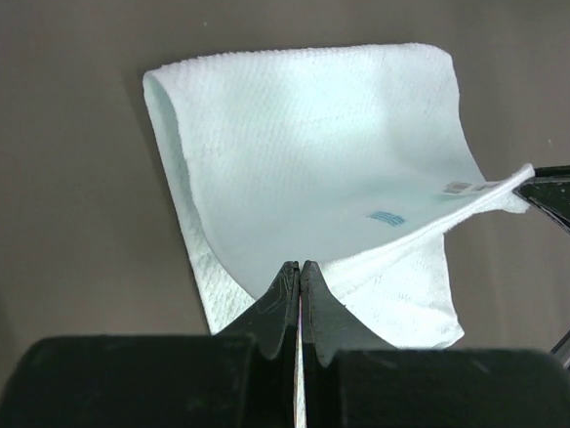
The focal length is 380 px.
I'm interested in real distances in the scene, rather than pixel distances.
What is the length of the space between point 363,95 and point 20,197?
0.735 feet

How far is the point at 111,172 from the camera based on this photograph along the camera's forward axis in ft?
0.675

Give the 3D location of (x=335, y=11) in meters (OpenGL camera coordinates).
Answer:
(0.037, 0.149, -0.280)

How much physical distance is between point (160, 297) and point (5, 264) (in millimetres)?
76

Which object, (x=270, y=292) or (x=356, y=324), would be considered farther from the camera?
(x=270, y=292)

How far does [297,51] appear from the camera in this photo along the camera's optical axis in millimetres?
255

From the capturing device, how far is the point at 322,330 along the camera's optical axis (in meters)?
0.081

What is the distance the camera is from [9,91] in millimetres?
182

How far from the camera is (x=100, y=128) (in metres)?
0.202

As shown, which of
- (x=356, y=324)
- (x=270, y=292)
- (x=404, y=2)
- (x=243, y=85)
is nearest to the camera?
(x=356, y=324)

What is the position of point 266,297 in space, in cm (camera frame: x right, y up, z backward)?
(-0.5, -2.3, -10.5)

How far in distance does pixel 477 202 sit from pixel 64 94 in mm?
229

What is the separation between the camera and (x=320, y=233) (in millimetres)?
237

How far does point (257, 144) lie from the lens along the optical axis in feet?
0.784

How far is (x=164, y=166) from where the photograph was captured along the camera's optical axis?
0.721 ft

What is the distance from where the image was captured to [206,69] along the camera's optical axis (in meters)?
0.215

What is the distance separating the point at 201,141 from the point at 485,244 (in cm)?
32.5

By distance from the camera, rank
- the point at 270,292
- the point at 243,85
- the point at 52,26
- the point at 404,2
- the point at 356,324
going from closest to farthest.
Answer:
the point at 356,324 → the point at 270,292 → the point at 52,26 → the point at 243,85 → the point at 404,2

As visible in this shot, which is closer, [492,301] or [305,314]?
[305,314]

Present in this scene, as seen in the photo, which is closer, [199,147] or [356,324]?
[356,324]

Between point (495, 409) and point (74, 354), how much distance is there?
0.117 feet

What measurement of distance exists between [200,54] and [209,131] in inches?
1.96

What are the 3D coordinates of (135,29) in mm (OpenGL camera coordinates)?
(-81, 100, -209)
